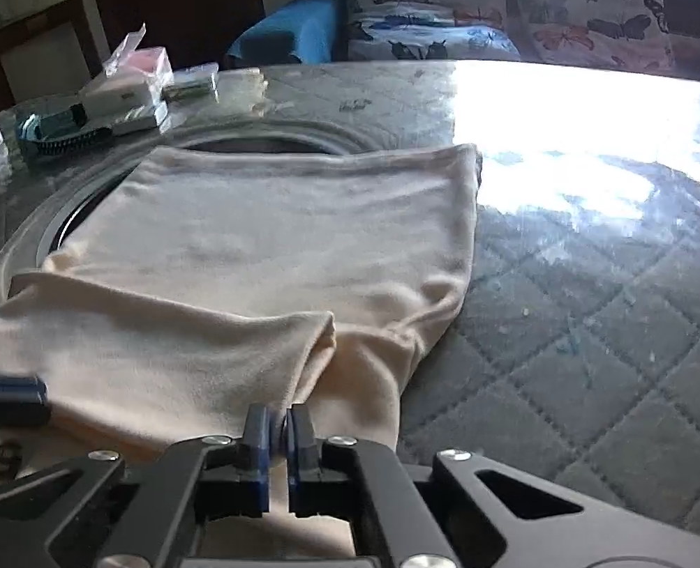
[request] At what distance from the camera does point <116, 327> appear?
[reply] 24.7 centimeters.
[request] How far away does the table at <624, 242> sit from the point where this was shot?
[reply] 28.9 centimeters.
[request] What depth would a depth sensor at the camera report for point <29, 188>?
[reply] 44.1 centimeters.
